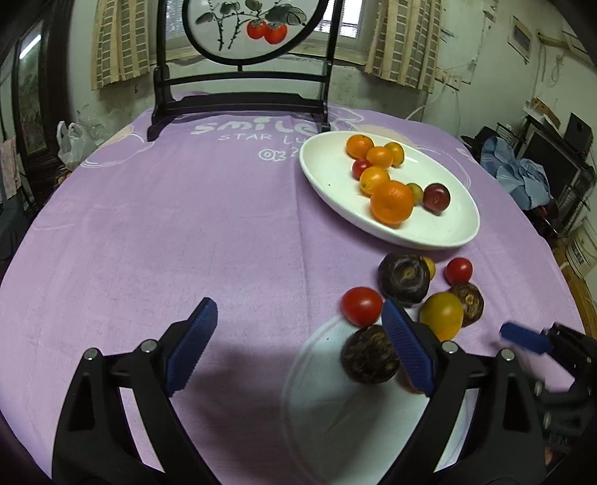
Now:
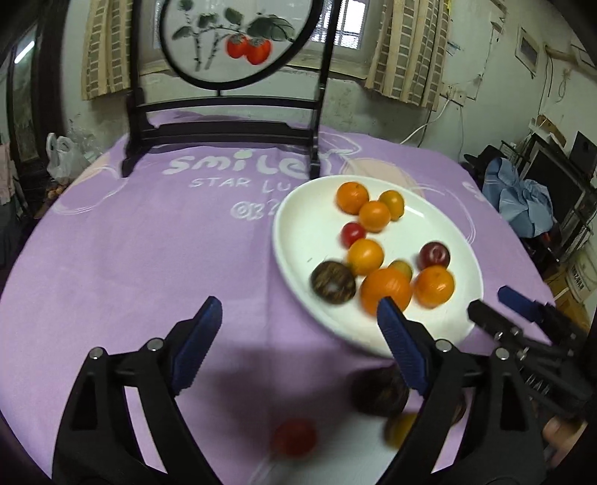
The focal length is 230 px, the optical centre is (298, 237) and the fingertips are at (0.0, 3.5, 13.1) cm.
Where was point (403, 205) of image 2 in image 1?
[403, 155]
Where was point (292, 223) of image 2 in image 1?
[313, 159]
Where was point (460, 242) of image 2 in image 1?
[458, 186]
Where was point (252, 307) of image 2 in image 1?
[284, 214]
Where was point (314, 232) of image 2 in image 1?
[330, 169]
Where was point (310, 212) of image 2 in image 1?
[326, 154]
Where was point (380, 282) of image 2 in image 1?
[385, 189]
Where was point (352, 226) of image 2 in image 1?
[361, 161]
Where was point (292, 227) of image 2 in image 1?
[312, 162]
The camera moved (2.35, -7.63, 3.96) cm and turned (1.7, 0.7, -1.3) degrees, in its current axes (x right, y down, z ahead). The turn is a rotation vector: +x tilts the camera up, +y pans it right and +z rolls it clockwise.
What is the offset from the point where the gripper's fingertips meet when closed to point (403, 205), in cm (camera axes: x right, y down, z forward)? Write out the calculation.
Same point in image 1: (403, 155)
Lens distortion: too large to triangulate
Depth by eye ≈ 28.8 cm
Right of the camera ≈ 14.4 cm
Down from the camera ≈ -4.3 cm
Offset = (right, down, depth) - fingertips = (14.4, -4.3, 28.8) - (0.0, 3.5, 13.1) = (14.4, -7.8, 15.7) cm
If I closed now, would that point be between the fingertips? no
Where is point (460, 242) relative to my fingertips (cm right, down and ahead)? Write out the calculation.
Same point in image 1: (458, 186)
Lens distortion: too large to triangulate
Depth by eye ≈ 25.5 cm
Right of the camera ≈ 22.2 cm
Down from the camera ≈ 0.8 cm
Offset = (right, down, depth) - fingertips = (22.2, 0.8, 25.5) - (0.0, 3.5, 13.1) = (22.2, -2.7, 12.4) cm
If I closed now, would that point be between the fingertips? no
